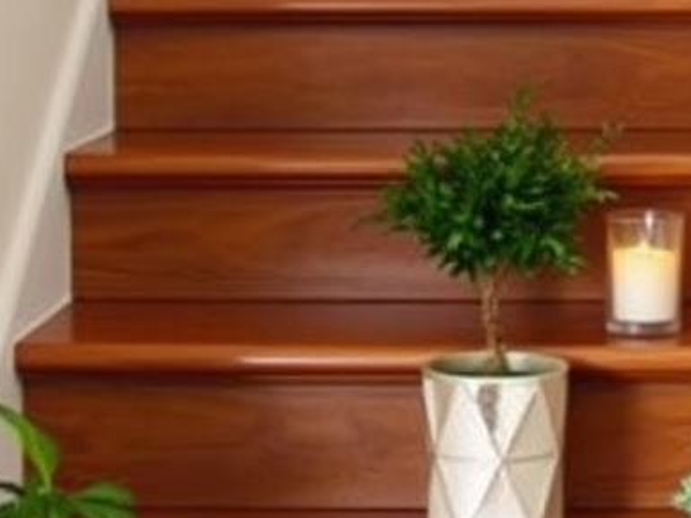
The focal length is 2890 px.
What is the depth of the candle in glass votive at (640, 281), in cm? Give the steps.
Endpoints: (647, 208), (646, 338)
Physical span ≈ 13.1 cm
Apparent span = √((647 - 646)² + (338 - 208)²) = 130 px
Depth = focal length × physical span / apparent span = 2890 × 13.1 / 130 = 291.2 cm
